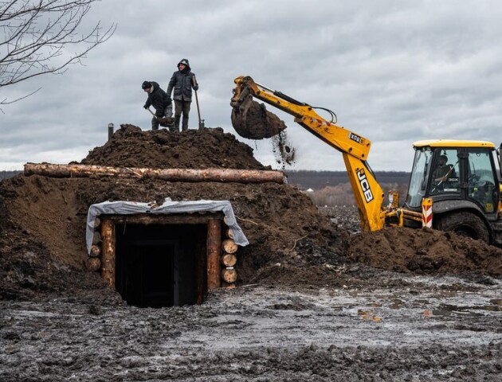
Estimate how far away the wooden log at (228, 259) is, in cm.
1364.1
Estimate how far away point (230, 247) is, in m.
13.680
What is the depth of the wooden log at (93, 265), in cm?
1307.0
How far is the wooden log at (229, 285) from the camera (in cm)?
1362.5
